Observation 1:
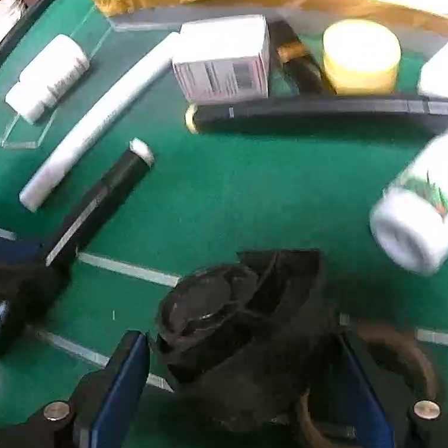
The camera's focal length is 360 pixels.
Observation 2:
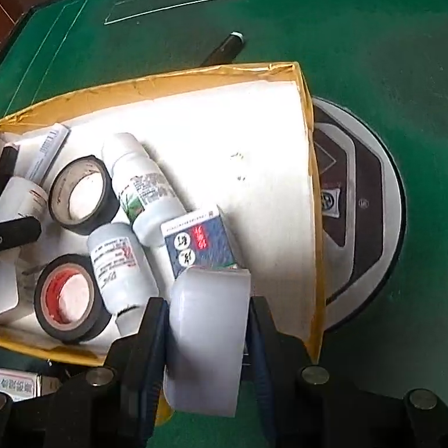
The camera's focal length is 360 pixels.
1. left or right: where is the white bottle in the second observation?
Left.
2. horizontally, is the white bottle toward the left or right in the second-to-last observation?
Right.
